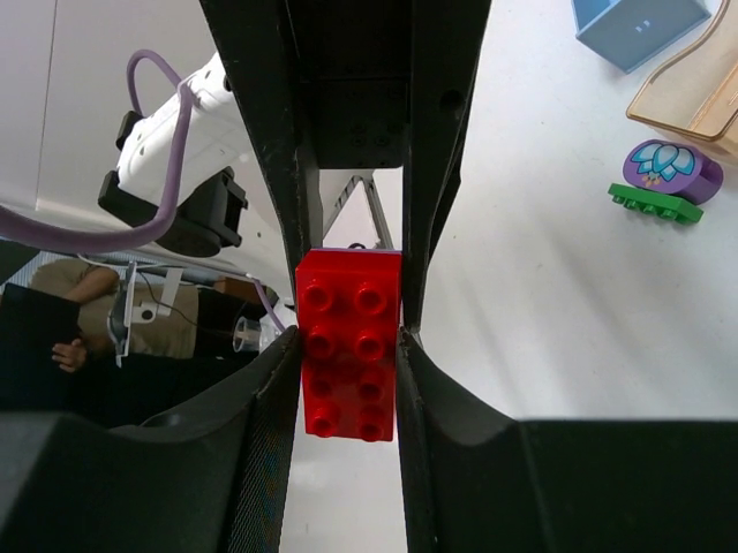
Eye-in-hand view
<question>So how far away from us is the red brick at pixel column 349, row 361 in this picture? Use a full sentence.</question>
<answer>The range from the camera to the red brick at pixel column 349, row 361 is 145 millimeters.</answer>
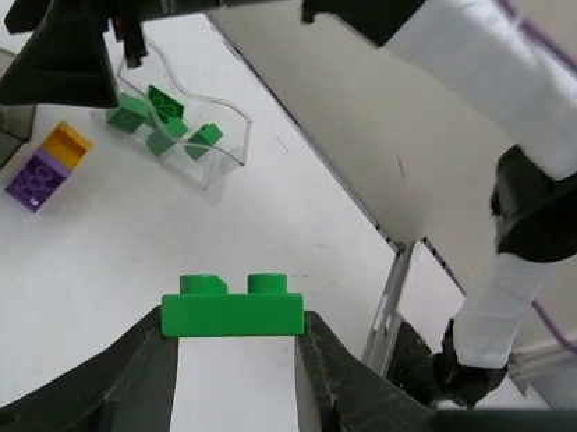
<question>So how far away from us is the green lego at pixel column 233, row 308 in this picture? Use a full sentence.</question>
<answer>The range from the camera to the green lego at pixel column 233, row 308 is 121 millimeters.</answer>
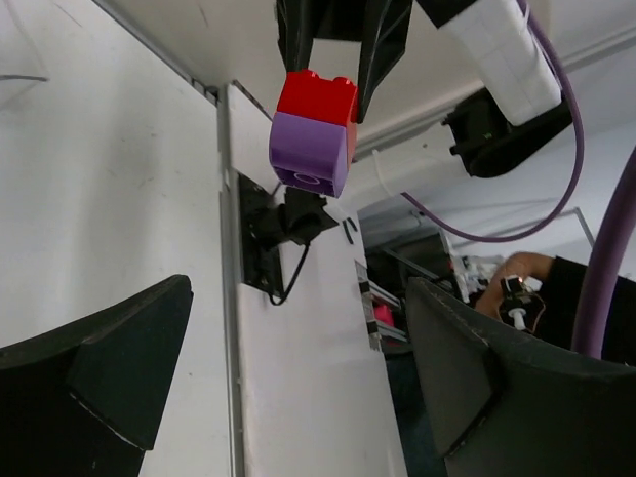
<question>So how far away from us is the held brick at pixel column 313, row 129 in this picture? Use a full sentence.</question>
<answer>The range from the camera to the held brick at pixel column 313, row 129 is 173 millimeters.</answer>
